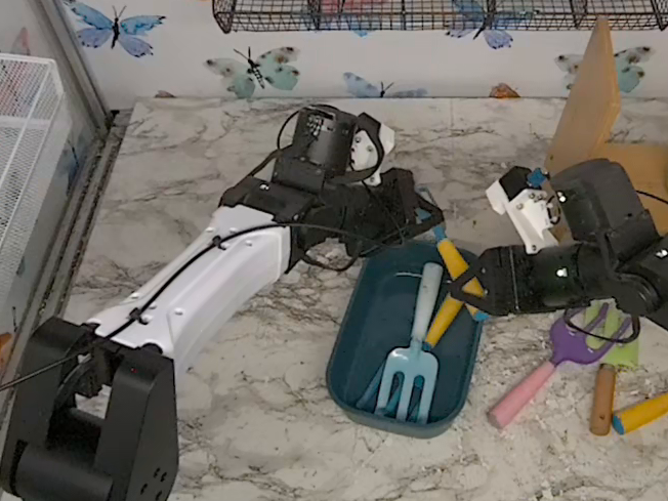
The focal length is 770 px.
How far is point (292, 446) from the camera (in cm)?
90.0
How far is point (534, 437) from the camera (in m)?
0.903
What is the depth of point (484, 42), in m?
1.194
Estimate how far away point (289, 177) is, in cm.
70.9
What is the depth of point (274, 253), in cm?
62.3
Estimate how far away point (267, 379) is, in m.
0.947
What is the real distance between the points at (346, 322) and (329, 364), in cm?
5.6
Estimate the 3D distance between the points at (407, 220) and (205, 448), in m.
0.383
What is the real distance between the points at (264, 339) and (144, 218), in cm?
28.0
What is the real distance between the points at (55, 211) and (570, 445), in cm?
82.9
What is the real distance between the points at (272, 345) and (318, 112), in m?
0.392
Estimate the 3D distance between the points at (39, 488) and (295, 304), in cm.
53.2
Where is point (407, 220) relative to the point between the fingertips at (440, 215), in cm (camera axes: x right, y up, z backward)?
-3.4, -0.1, 10.9
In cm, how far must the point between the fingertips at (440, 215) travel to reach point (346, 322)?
17.7
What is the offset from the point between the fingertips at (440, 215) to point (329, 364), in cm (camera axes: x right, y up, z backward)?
-12.7, -17.2, -1.5
